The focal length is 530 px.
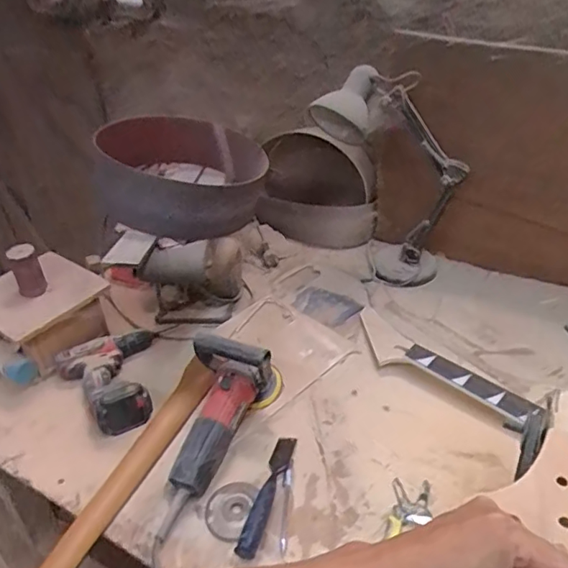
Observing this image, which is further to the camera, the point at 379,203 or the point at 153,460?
the point at 379,203

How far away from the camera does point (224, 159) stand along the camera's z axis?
104.8 centimetres

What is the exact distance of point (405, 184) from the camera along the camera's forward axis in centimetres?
116.0

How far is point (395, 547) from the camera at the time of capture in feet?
1.198

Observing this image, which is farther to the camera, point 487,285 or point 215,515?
point 487,285

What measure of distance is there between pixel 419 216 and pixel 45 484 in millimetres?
898

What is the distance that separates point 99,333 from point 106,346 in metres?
0.058

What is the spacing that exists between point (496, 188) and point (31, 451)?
0.942 meters

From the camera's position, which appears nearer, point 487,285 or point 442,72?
point 442,72

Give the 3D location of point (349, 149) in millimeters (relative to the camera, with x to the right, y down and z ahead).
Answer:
(146, -298, 1180)

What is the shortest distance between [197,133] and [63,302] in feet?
1.437

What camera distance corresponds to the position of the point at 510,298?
1103 mm

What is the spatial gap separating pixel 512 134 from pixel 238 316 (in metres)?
0.622

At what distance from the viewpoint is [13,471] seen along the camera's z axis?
2.723 feet

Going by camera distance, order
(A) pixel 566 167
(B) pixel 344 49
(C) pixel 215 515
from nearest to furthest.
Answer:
(C) pixel 215 515 < (A) pixel 566 167 < (B) pixel 344 49

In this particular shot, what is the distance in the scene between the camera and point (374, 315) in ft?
3.590

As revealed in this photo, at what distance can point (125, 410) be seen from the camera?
86.7 cm

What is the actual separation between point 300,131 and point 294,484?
2.777 ft

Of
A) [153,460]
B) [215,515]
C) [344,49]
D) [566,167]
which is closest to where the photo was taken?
[215,515]

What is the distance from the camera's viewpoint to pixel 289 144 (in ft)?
4.442

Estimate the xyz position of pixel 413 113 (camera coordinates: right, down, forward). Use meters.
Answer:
(0.247, -0.325, 1.010)

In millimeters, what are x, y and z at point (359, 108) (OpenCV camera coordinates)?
(146, -337, 1018)

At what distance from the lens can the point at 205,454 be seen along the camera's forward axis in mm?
773
